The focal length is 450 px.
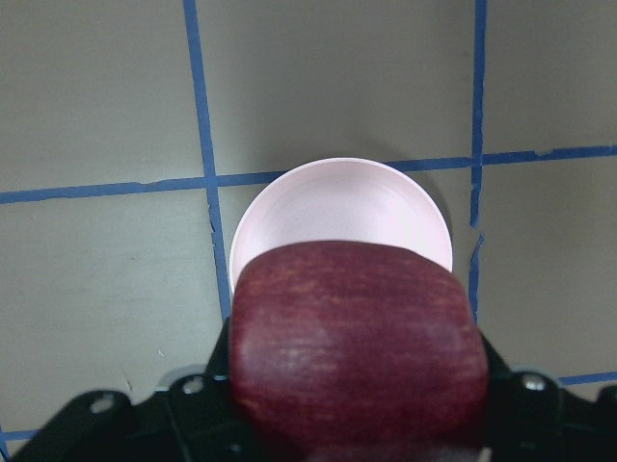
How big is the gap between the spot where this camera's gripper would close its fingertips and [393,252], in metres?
0.037

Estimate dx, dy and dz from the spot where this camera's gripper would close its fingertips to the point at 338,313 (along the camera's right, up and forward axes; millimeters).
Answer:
(-5, 16, -37)

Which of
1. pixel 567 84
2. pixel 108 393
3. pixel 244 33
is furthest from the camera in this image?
pixel 567 84

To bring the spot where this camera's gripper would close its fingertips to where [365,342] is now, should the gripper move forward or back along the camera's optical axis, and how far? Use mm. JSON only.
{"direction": "back", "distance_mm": 41}

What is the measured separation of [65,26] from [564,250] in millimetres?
484

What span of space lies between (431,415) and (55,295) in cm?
40.1

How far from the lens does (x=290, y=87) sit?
0.383 metres

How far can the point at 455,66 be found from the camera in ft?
1.271

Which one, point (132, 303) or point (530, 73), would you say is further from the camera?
point (132, 303)

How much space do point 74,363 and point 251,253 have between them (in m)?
0.206

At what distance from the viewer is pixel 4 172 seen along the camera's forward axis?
38.4 cm

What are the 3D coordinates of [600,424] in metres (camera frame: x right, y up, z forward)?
(0.063, -0.043, 0.099)

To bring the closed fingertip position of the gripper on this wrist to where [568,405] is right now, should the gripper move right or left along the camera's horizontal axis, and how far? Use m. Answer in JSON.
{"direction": "right", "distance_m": 0.045}

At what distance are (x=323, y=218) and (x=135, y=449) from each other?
31.8 cm

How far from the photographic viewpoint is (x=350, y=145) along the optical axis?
398 mm

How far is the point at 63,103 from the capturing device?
0.374 meters

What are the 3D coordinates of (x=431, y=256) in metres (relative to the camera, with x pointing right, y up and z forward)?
(0.105, -0.025, 0.411)

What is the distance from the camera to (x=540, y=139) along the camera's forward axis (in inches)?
16.04

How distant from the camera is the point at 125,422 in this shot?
3.99 inches

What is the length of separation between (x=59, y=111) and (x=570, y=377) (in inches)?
21.74

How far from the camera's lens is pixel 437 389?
11.6 cm

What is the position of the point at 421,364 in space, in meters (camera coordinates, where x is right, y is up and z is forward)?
(0.027, -0.035, 0.117)

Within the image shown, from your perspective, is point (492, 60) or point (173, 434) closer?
point (173, 434)

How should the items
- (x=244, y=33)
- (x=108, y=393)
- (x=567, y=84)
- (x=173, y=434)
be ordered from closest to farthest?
(x=173, y=434), (x=108, y=393), (x=244, y=33), (x=567, y=84)

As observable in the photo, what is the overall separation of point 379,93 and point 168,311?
0.276 m

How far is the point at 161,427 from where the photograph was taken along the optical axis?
98 millimetres

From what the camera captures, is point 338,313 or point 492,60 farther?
point 492,60
